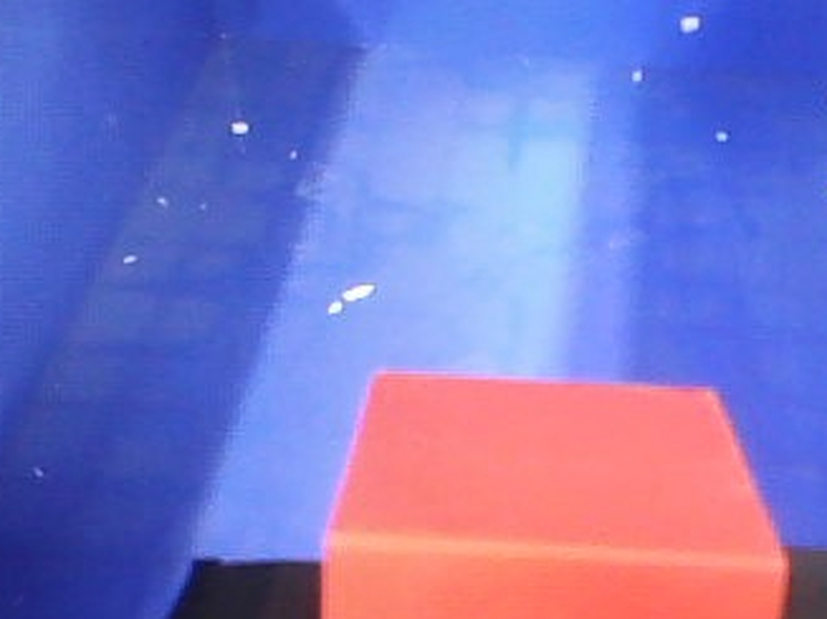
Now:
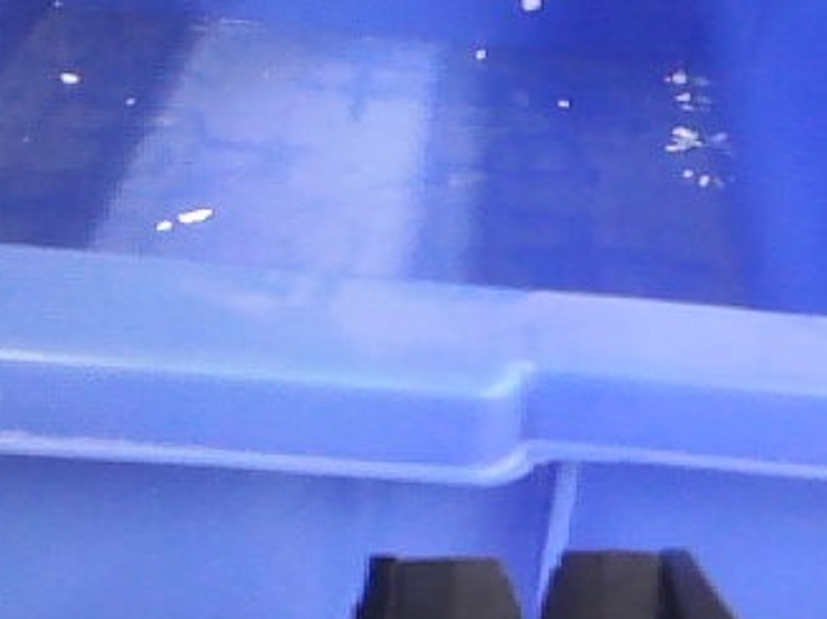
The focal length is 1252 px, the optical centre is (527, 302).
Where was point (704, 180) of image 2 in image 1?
out of view
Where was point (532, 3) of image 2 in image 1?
[691, 24]
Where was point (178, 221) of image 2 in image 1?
[345, 299]
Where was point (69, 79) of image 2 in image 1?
[240, 129]
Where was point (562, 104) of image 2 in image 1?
[721, 138]
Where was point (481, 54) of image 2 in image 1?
[638, 76]
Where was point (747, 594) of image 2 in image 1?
out of view
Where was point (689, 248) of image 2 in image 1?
out of view
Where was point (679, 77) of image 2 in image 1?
out of view
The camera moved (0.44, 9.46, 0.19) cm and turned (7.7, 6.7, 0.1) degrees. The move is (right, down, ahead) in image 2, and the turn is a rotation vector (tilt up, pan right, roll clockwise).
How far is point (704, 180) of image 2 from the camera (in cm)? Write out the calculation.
Match in image 1: out of view, so can't triangulate
Depth by eye: about 53.1 cm
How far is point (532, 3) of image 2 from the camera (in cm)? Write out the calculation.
Match in image 1: (691, 24)
Lens distortion: small
With the camera's turn undone = (691, 24) rotated by (-7.7, -6.7, -0.1) degrees = (541, 198)
Shift in y = 198 - 3 = 195 px
Pixels from centre = 198 - 302 = -104 px
Depth = (focal length * move down - pixels from centre * move ahead) / shift = (1252 * 9.46 - (-104) * 0.19) / 195 = (11843.92 - (-19.76)) / 195 = 11863.68 / 195 = 60.8 cm
